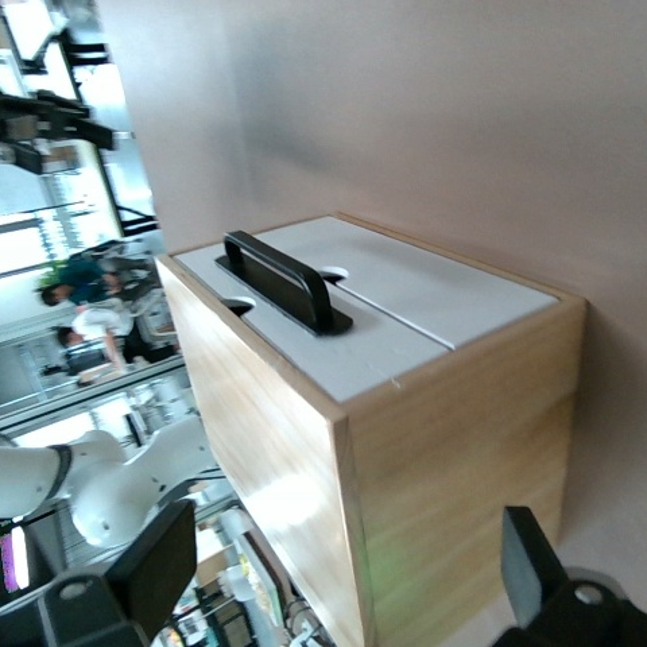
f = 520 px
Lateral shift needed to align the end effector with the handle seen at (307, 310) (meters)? Left 0.042 m.
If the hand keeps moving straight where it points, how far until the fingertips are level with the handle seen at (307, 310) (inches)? 7.9 in.
